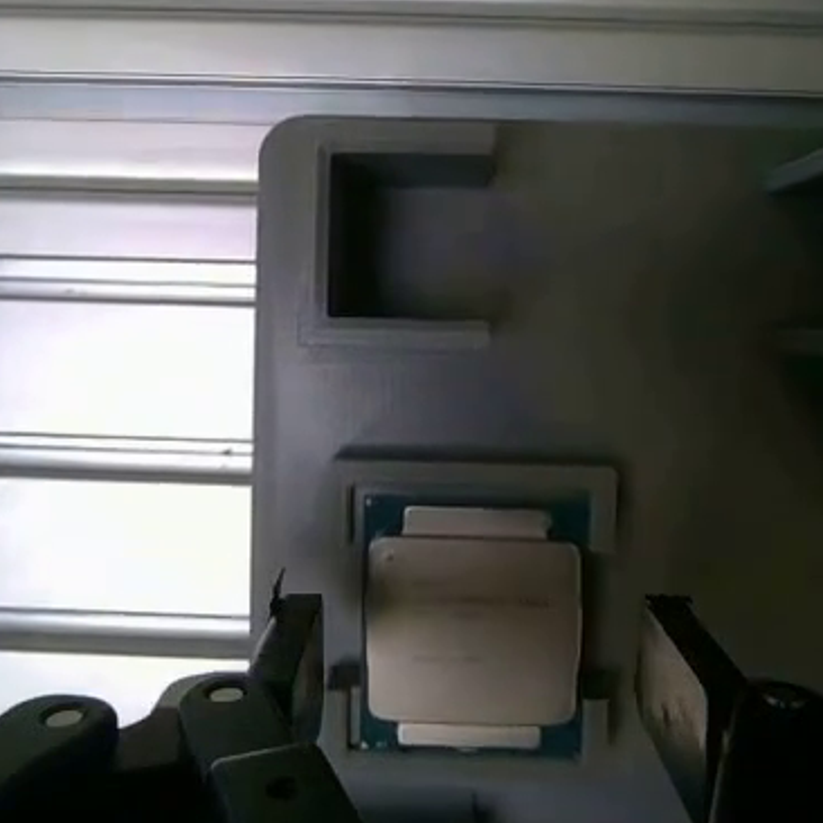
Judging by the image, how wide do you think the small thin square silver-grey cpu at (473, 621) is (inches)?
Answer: 1.7
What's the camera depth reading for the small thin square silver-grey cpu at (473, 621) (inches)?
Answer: 6.9
